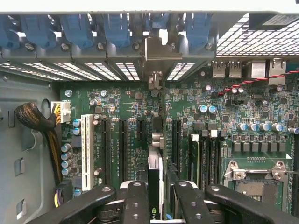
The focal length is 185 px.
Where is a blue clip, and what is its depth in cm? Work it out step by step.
Pixel: (114, 28)
Opposite edges: (104, 31), (127, 28)
Apparent size = √((127 - 104)² + (31 - 28)²) = 23 px
True size ≈ 1.2 cm
Depth = focal length × true size / apparent size = 185 × 1.2 / 23 = 9.7 cm
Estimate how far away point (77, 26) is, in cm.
8.9
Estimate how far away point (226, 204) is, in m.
0.09
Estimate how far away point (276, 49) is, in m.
0.15
